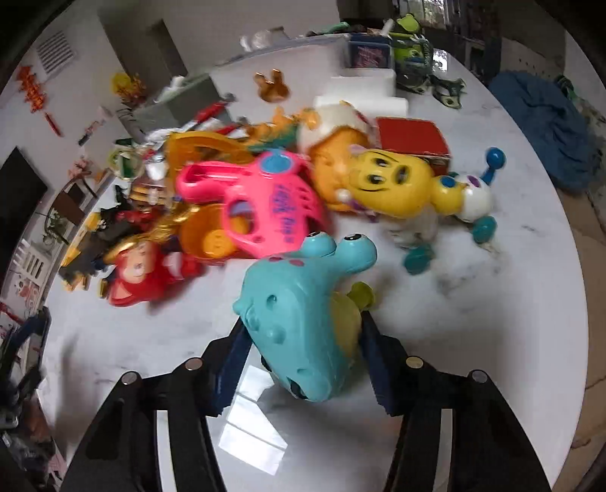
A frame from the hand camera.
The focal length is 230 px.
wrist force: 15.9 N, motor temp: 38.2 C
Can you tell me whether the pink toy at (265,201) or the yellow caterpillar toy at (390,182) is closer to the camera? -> The yellow caterpillar toy.
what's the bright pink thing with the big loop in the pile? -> It's a pink plastic toy with purple lettering on it.
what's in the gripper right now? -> a teal plastic toy
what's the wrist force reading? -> The wrist force reads 15.9 N.
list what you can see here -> A pile of colorful plastic toys, a round white marbled table, a red box, a dark blue cloth, a black screen on the wall and black gripper fingers.
